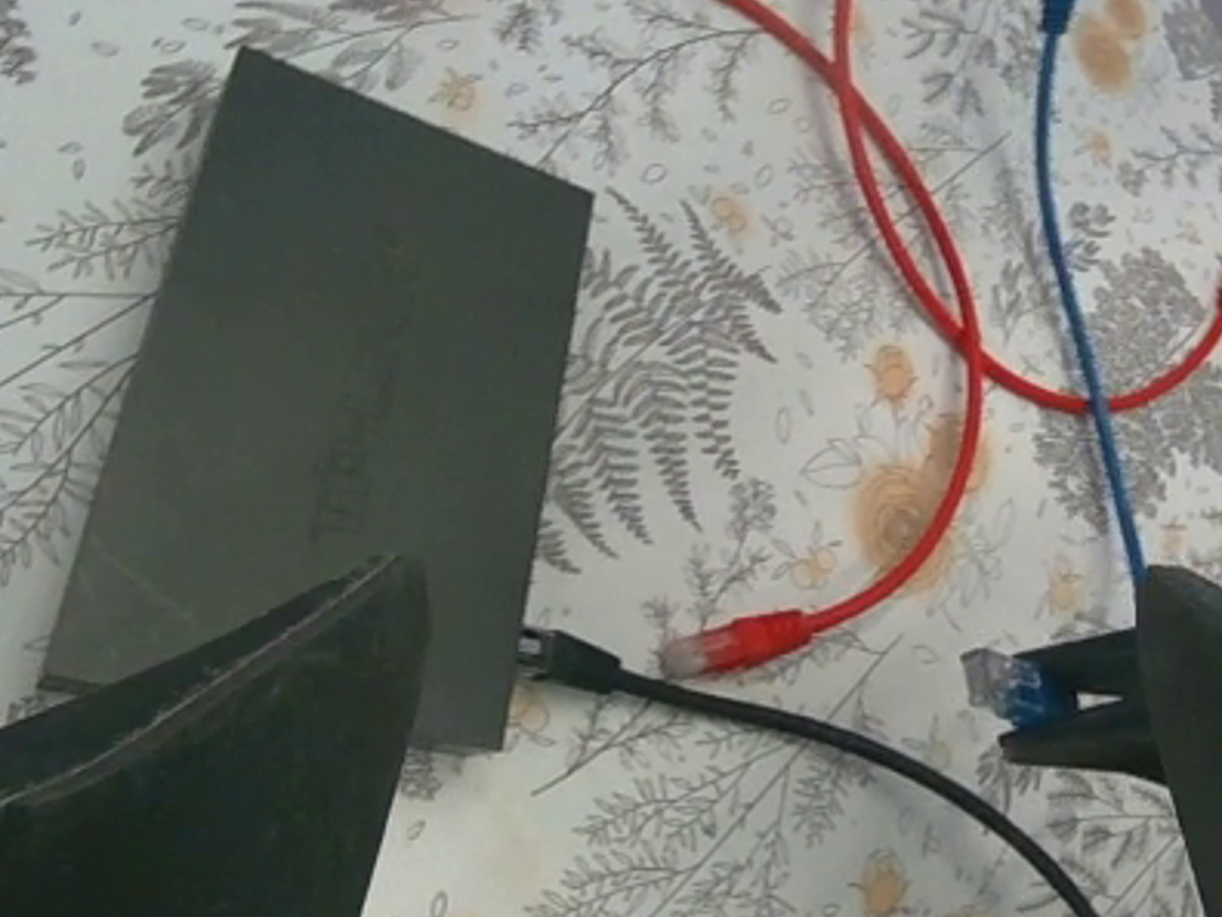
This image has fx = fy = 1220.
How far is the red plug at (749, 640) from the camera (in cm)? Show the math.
Actual size ≈ 4.9 cm
Edge pixels: (661, 663), (814, 625)
Apparent size = √((814 − 661)² + (663 − 625)²) = 158 px
Depth = focal length × actual size ÷ apparent size = 1220 × 4.9 ÷ 158 = 37.8 cm
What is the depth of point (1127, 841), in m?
0.441
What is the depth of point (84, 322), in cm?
28.5
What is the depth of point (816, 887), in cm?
36.1
